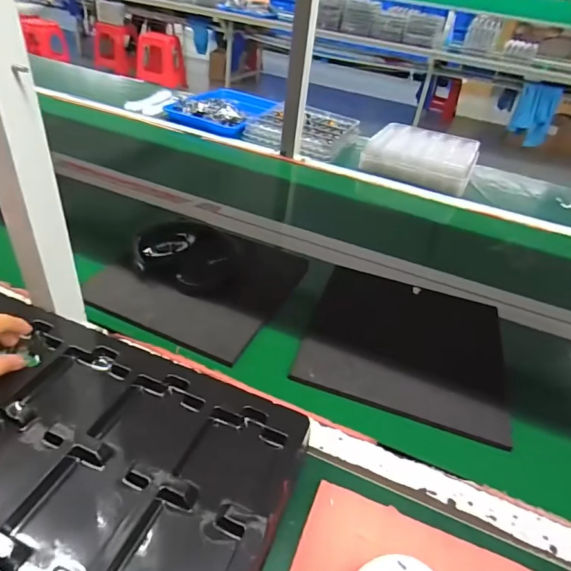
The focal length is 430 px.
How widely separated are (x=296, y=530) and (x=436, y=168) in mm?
865

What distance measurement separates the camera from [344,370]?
529 mm

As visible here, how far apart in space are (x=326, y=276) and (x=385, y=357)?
0.161m

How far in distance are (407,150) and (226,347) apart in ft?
2.426

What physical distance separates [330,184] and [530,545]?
0.898 m

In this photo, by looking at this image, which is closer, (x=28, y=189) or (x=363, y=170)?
(x=28, y=189)

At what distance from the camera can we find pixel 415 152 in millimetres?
1054

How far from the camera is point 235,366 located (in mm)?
520

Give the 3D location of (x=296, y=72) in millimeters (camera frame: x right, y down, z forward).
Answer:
(24, -478, 961)

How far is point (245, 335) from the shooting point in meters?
0.557

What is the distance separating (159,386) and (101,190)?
52.4cm

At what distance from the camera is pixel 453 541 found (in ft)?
1.246

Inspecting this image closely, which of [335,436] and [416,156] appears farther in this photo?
[416,156]

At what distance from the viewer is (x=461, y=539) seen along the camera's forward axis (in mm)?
386

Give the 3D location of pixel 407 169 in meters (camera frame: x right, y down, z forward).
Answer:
(0.298, -0.283, 1.041)

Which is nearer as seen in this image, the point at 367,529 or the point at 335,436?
the point at 367,529

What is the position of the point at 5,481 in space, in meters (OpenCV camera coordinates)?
(-0.272, 0.190, 0.415)

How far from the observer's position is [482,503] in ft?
1.368

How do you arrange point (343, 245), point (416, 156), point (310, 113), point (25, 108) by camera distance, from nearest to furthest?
point (25, 108) → point (343, 245) → point (416, 156) → point (310, 113)

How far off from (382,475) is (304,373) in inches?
5.71

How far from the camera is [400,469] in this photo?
0.436 m

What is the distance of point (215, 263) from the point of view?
2.023 ft

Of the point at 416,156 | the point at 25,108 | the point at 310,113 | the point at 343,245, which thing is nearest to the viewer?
the point at 25,108
